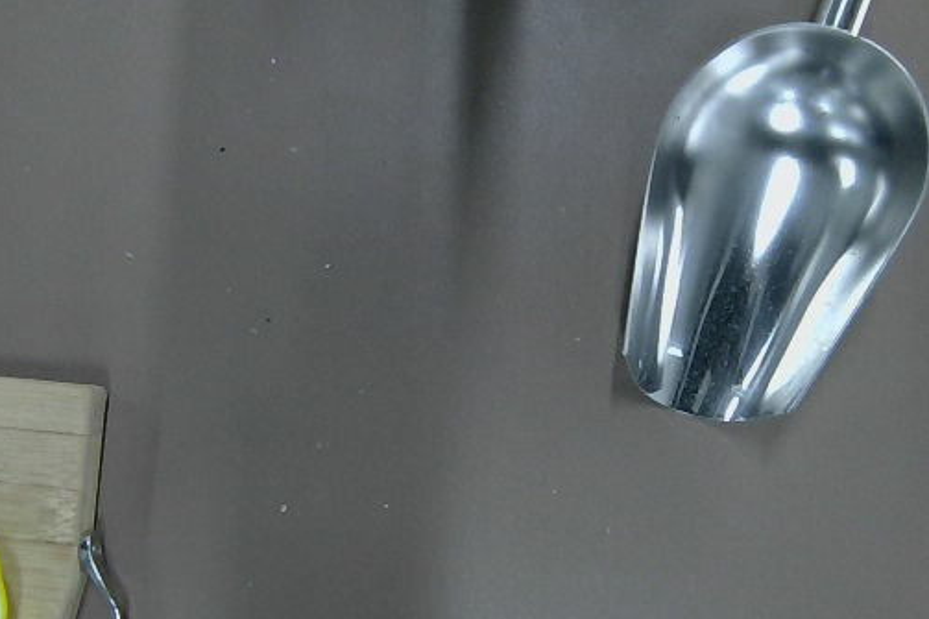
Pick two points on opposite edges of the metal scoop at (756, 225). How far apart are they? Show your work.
Actual size ≈ 14.4 cm
Edges: (661, 401), (859, 38)
Size in pixels = √((859 − 661)² + (401 − 38)²) = 413 px
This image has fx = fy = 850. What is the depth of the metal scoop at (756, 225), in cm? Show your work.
Depth = focal length × actual size / size in pixels = 850 × 14.4 / 413 = 29.6 cm
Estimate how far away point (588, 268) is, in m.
0.347
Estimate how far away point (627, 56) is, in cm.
34.8
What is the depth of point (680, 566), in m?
0.341
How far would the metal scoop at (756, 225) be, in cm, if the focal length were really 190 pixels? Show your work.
Depth = focal length × actual size / size in pixels = 190 × 14.4 / 413 = 6.6 cm
